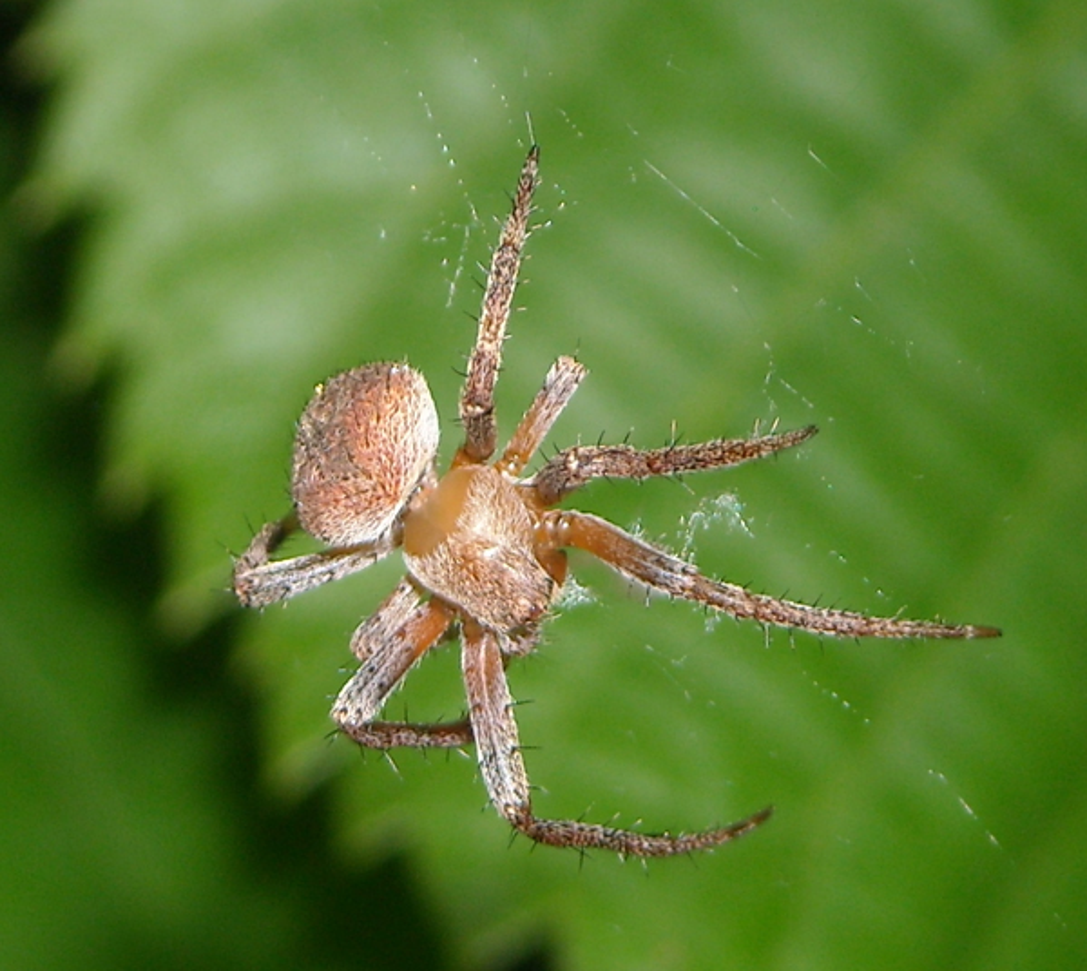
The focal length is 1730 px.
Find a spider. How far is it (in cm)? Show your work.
Location: (490, 549)
Endpoints: (305, 419), (767, 810)
Apparent size = √((767 − 305)² + (810 − 419)²) = 605 px
Actual size ≈ 1.7 cm
Distance = focal length × actual size ÷ apparent size = 1730 × 1.7 ÷ 605 = 4.9 cm
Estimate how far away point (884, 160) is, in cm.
4.0
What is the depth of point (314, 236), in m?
0.043
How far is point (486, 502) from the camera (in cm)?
5.0
